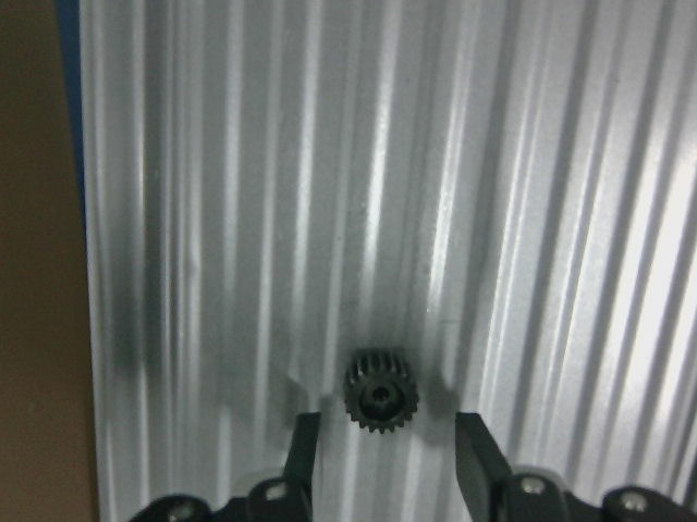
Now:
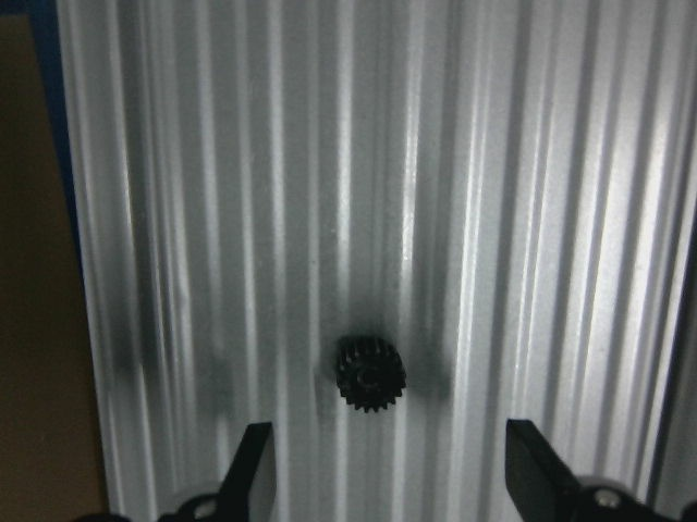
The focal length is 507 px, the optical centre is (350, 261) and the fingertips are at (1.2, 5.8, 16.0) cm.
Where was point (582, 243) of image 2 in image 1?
[635, 238]
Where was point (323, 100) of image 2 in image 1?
[364, 58]
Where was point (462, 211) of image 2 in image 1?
[506, 193]
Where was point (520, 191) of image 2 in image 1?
[572, 176]
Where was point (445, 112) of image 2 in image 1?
[498, 81]
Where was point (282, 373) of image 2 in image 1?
[295, 359]
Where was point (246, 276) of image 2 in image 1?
[264, 248]
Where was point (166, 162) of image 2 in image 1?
[185, 115]
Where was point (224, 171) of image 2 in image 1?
[249, 129]
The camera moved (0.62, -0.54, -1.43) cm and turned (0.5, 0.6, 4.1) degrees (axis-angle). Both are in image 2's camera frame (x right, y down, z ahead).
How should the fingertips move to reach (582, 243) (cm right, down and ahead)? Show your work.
Same point in image 1: (635, 238)
Lens distortion: small
Without the rotation = (635, 238) rotated by (-0.5, -0.6, -4.1) degrees = (626, 223)
Shift in x = 626 − 582 = 44 px
Pixels from centre = 626 − 350 = 276 px
Depth = (focal length × move right − pixels from centre × move ahead) / shift = (507 × 0.62 − 276 × (-1.43)) / 44 = (314.34 − (-394.68)) / 44 = 709.02 / 44 = 16.1 cm
Right of the camera = (x − centre x) × depth / focal length = (582 − 350) × 16.1 / 507 = 7.4 cm
Down from the camera = (y − centre y) × depth / focal length = (243 − 261) × 16.1 / 507 = -0.6 cm
Offset = (right, down, depth) − fingertips = (7.4, -0.6, 16.1) − (1.2, 5.8, 16.0) = (6.2, -6.4, 0.1) cm
Is that point where the fingertips would close? no
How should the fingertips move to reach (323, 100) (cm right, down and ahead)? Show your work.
Same point in image 1: (364, 58)
Lens distortion: small
Without the rotation = (364, 58) rotated by (-0.5, -0.6, -4.1) degrees = (344, 63)
Shift in y = 63 − 100 = -37 px
Pixels from centre = 63 − 261 = -198 px
Depth = (focal length × move down − pixels from centre × move ahead) / shift = (507 × (-0.54) − (-198) × (-1.43)) / (-37) = (-273.78 − 283.14) / (-37) = -556.92 / (-37) = 15.1 cm
Right of the camera = (x − centre x) × depth / focal length = (323 − 350) × 15.1 / 507 = -0.8 cm
Down from the camera = (y − centre y) × depth / focal length = (100 − 261) × 15.1 / 507 = -4.8 cm
Offset = (right, down, depth) − fingertips = (-0.8, -4.8, 15.1) − (1.2, 5.8, 16.0) = (-2.0, -10.6, -0.9) cm
Is that point where the fingertips would close? no
